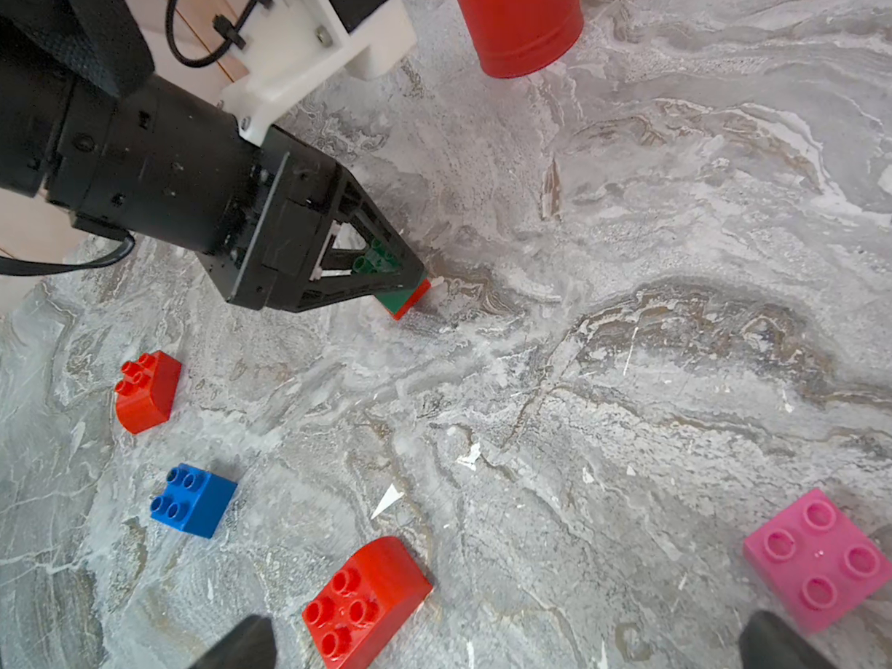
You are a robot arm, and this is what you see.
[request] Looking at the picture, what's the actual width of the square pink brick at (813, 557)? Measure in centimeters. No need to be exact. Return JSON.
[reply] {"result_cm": 3}
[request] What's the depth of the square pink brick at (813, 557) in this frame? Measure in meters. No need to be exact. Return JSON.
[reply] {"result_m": 0.16}
